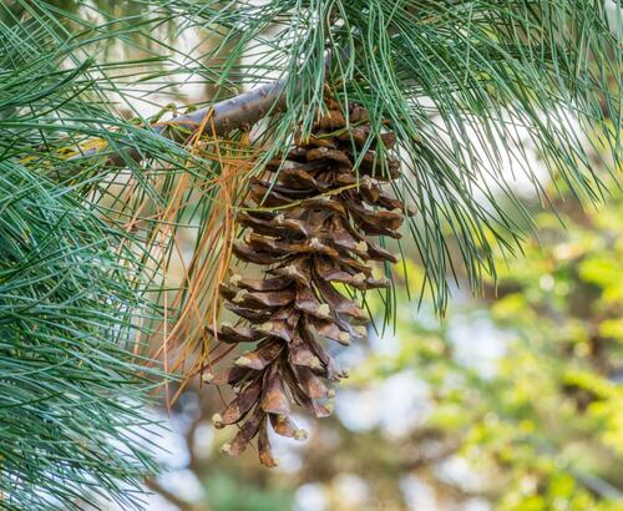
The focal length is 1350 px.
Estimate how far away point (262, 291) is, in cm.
51.7
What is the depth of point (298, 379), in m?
0.516
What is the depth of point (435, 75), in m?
0.528
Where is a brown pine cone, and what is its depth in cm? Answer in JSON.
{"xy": [304, 274], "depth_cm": 51.8}
